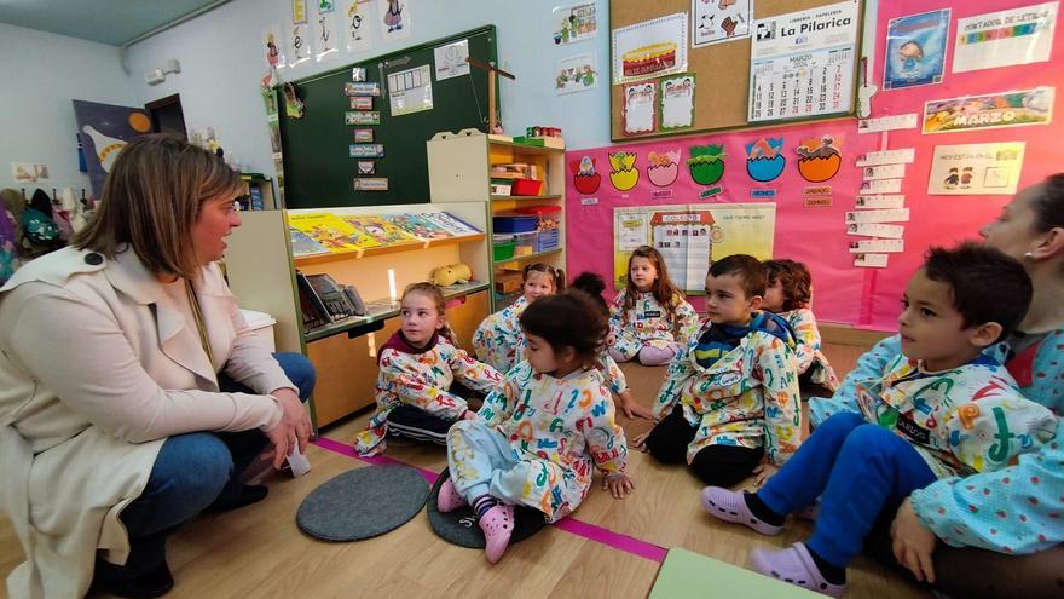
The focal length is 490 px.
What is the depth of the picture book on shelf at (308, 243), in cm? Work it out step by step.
Edge pixels: (292, 251), (327, 251)
Real size ≈ 14.7 cm
Size in pixels = 327 − 292 = 35 px
Distance = focal length × real size / size in pixels = 490 × 14.7 / 35 = 205.8 cm
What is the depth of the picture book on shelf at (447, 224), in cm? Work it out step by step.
Edge pixels: (419, 214), (481, 232)
Real size ≈ 38.5 cm
Size in pixels = √((481 − 419)² + (232 − 214)²) = 65 px
Distance = focal length × real size / size in pixels = 490 × 38.5 / 65 = 290.2 cm
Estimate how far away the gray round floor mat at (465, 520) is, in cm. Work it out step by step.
Edge pixels: (433, 484), (538, 532)
Real size ≈ 33.1 cm
Size in pixels = √((538 − 433)² + (532 − 484)²) = 115 px
Distance = focal length × real size / size in pixels = 490 × 33.1 / 115 = 141.0 cm
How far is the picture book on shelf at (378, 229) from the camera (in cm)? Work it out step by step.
Edge pixels: (346, 218), (418, 241)
Real size ≈ 38.1 cm
Size in pixels = √((418 − 346)² + (241 − 218)²) = 76 px
Distance = focal length × real size / size in pixels = 490 × 38.1 / 76 = 245.6 cm
